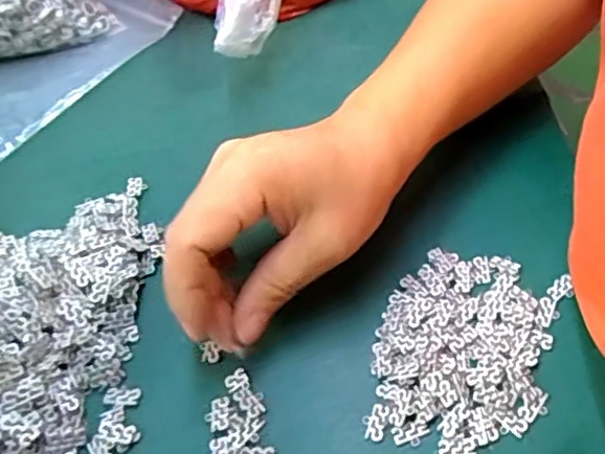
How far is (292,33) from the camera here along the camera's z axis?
1.412 ft

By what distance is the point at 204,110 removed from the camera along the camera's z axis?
408 millimetres

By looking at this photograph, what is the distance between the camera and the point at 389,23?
41.9 cm

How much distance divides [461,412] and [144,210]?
0.646 ft

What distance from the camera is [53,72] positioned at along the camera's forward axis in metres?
0.44

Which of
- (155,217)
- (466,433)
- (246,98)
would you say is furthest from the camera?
(246,98)

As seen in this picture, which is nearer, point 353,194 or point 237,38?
point 353,194

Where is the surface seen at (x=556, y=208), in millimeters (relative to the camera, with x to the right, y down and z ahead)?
(134, -9, 321)

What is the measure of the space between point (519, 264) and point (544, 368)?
0.175 feet

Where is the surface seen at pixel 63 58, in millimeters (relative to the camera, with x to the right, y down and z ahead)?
(-156, -114, 449)

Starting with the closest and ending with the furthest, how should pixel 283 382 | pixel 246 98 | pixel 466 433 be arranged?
pixel 466 433 < pixel 283 382 < pixel 246 98

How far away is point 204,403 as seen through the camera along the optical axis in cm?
29.6

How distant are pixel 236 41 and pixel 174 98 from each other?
0.219 ft

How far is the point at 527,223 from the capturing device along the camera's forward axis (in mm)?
321

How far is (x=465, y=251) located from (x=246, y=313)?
0.369 ft

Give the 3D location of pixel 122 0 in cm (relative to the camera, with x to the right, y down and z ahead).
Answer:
(-12.5, -16.1, 46.5)

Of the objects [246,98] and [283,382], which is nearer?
[283,382]

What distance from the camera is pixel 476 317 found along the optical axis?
29.5 cm

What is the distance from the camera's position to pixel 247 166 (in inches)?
10.29

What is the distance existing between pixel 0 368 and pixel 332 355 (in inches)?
5.38

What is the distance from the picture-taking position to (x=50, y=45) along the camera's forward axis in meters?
0.44

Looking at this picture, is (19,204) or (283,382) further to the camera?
(19,204)

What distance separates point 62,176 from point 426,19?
222 millimetres
